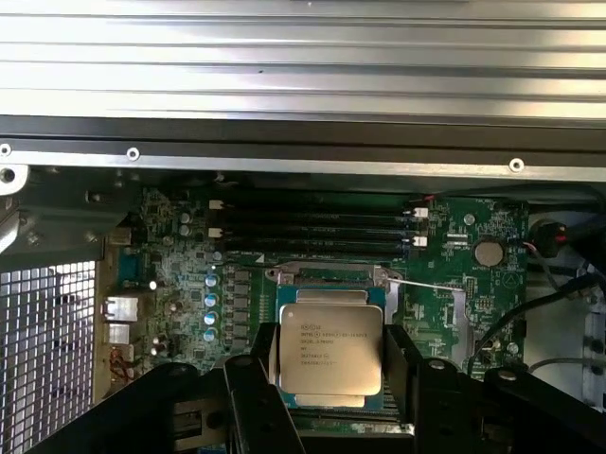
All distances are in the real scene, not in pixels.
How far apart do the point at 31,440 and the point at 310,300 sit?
0.179 metres

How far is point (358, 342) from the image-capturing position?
0.139 m

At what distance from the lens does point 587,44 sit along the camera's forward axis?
292 millimetres

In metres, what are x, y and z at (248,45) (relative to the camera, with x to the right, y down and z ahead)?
(-0.045, -0.155, 0.309)

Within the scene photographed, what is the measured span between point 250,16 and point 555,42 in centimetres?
24.7

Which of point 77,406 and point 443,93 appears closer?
point 77,406

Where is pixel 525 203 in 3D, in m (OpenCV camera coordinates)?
(0.165, -0.020, 0.275)

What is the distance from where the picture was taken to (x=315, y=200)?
28.3 cm

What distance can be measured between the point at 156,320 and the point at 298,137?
21.9 cm

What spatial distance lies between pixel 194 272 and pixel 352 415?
162mm

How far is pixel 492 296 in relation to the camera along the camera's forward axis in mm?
276

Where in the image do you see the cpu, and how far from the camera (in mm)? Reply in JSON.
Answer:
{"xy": [330, 353], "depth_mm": 139}

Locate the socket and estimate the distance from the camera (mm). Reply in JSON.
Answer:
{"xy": [332, 276], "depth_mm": 280}

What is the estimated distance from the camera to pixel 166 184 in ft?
0.917

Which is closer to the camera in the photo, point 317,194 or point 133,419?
point 133,419

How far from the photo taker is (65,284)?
8.84 inches

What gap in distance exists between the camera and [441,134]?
129mm

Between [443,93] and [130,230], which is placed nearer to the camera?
[130,230]

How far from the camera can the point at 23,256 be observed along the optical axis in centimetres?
17.1
